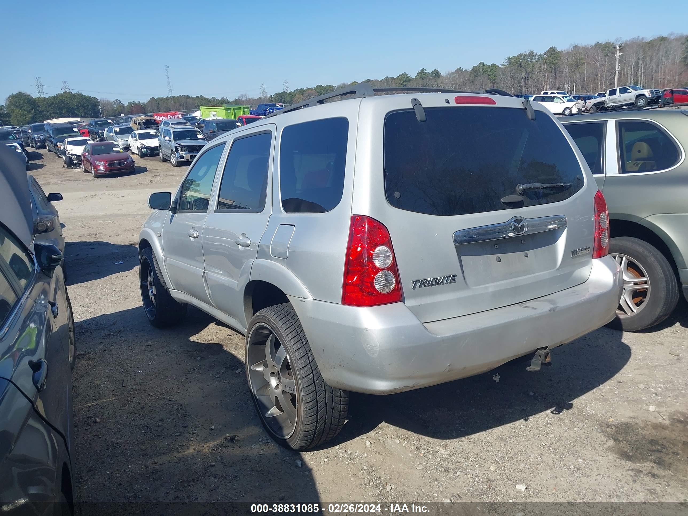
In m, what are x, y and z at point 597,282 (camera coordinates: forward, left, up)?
(3.32, -1.56, -0.15)

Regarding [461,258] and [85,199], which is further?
[85,199]

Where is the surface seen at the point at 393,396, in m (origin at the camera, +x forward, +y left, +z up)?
(3.95, -0.36, -1.01)

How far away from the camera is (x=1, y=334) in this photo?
84.7 inches

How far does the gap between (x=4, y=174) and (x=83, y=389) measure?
3.79 metres

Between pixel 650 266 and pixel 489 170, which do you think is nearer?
pixel 489 170

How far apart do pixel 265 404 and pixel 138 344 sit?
229 cm

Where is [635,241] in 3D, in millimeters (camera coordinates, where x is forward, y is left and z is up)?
(4801, -2590, 144)

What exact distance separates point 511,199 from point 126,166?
1014 inches

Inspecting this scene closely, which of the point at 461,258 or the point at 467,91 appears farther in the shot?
the point at 467,91

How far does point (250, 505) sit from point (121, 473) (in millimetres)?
884

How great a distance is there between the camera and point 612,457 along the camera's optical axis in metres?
3.10

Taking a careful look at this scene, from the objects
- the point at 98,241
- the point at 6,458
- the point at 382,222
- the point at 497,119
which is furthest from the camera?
the point at 98,241

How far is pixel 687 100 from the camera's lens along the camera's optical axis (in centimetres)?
3916

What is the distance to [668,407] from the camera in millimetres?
3607

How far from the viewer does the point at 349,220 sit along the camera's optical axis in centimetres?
271

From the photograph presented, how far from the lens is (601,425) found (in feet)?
11.3

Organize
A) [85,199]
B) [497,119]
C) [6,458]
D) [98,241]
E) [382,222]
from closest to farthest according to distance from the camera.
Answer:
[6,458] < [382,222] < [497,119] < [98,241] < [85,199]

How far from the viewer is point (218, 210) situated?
4.09 meters

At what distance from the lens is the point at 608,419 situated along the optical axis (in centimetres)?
350

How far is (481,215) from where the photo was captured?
2887 millimetres

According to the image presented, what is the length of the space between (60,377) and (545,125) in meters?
3.10

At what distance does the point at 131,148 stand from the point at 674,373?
3610cm
